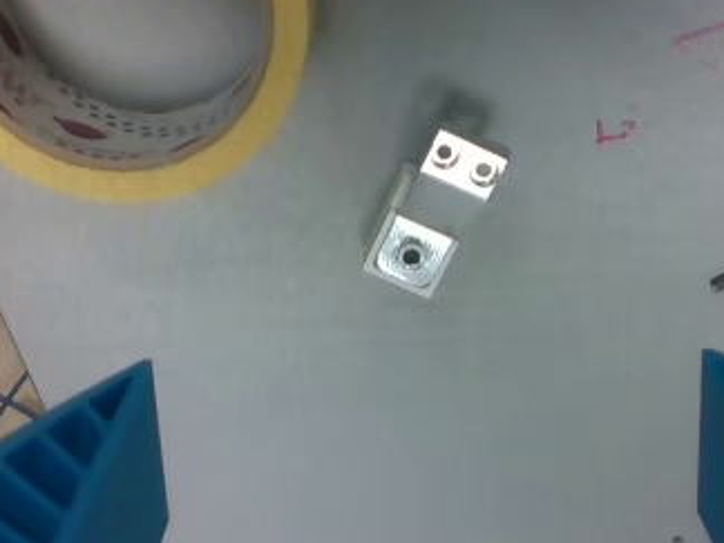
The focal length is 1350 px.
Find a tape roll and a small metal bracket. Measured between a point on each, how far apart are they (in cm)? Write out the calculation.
Tape roll: at (56, 132), depth ≈ 37.5 cm
Small metal bracket: at (434, 204), depth ≈ 40.2 cm
Gap in the image plane ≈ 10.6 cm
Depth gap = 40.2 - 37.5 = 2.7 cm
Straight-line distance = √(gap in the image plane² + depth gap²) = √(10.6² + 2.7²) = 10.9 cm
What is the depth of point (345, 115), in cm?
41.9
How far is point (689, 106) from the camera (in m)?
0.42
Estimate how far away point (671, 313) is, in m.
0.45
